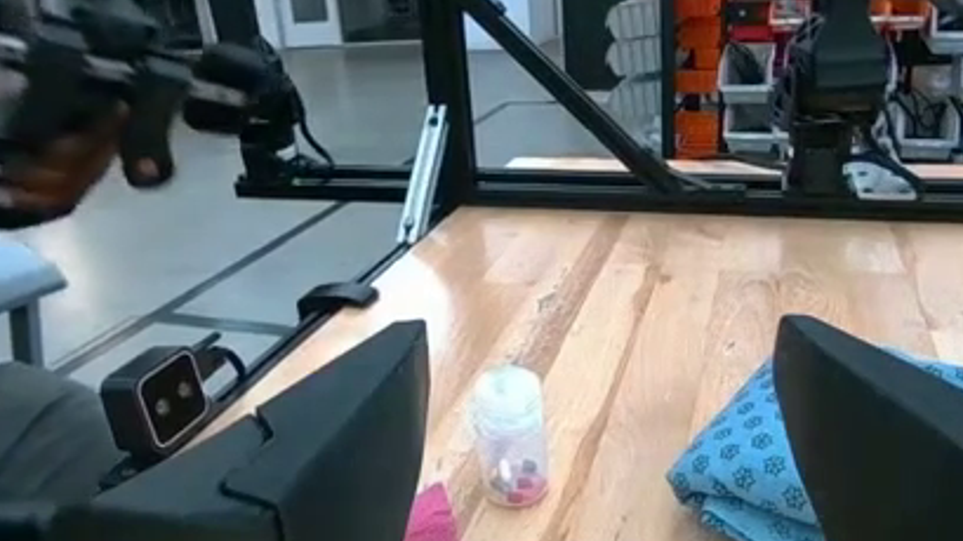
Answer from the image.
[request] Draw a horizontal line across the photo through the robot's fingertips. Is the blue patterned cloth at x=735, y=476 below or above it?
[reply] below
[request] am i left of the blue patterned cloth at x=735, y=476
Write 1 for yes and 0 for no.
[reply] 1
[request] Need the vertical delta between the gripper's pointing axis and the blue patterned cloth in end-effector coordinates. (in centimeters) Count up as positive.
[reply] -16.0
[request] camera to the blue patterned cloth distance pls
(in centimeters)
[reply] 32.1
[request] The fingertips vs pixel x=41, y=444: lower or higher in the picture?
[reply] higher
